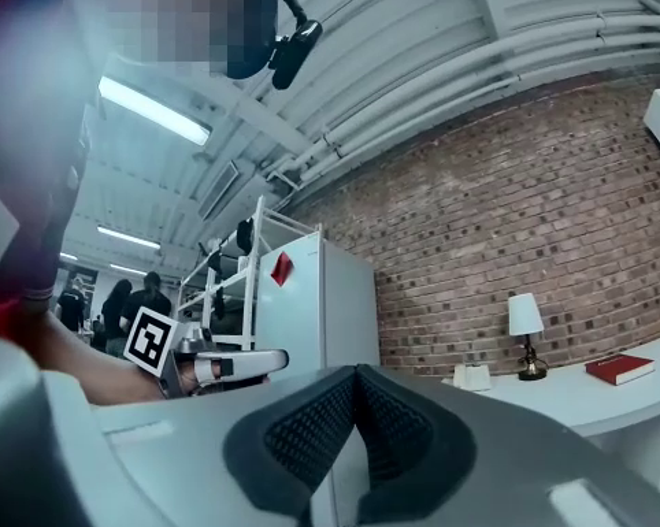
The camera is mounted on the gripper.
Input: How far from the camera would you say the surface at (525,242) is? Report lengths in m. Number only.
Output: 0.826
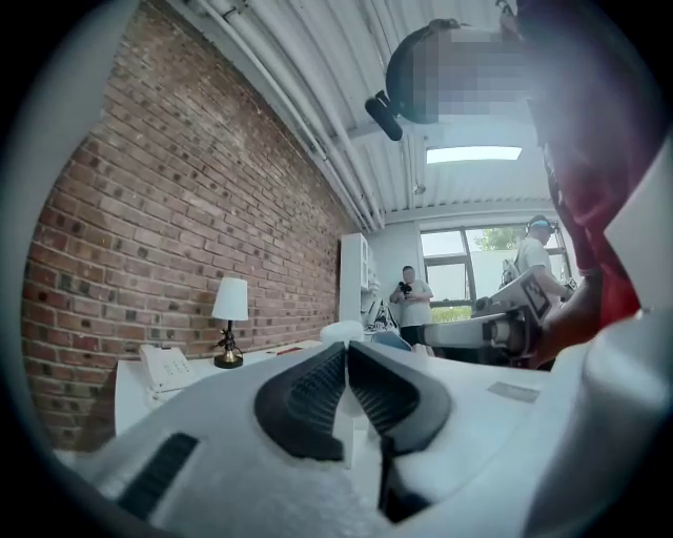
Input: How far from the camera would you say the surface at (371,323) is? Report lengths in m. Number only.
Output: 1.837
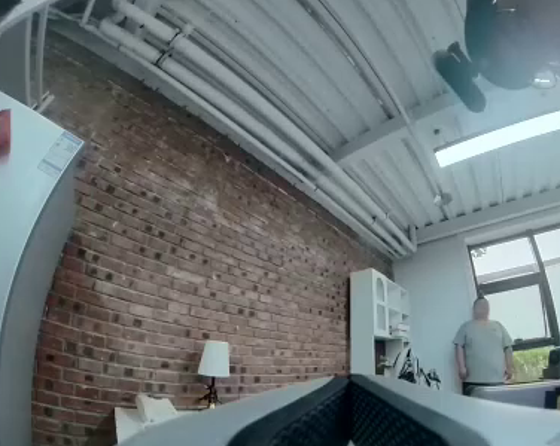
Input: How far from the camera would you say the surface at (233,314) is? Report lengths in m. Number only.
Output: 1.355
